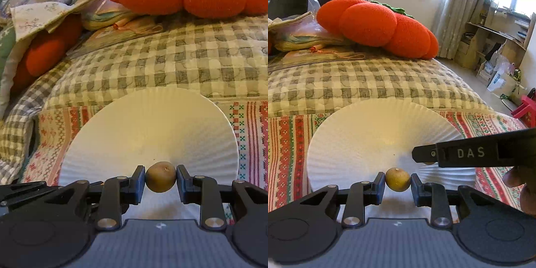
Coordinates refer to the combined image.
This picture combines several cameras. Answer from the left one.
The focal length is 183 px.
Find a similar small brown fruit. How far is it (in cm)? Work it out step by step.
Location: (161, 177)
Endpoints: (160, 161), (160, 192)
Apparent size = 192 - 161 = 31 px
True size ≈ 2.3 cm
Depth = focal length * true size / apparent size = 183 * 2.3 / 31 = 13.6 cm
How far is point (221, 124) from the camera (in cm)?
17.8
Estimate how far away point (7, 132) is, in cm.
31.9
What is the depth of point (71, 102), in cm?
30.1
